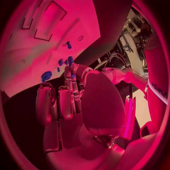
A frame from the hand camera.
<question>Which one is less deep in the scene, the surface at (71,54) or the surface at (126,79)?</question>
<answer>the surface at (71,54)</answer>
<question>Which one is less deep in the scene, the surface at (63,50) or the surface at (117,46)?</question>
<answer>the surface at (63,50)</answer>
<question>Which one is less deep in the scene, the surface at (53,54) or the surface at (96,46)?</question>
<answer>the surface at (53,54)</answer>
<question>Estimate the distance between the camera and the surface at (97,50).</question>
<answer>roughly 34.3 cm</answer>
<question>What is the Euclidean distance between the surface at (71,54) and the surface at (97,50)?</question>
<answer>roughly 24.1 cm</answer>
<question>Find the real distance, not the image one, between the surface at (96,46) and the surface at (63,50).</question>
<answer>roughly 23.1 cm</answer>
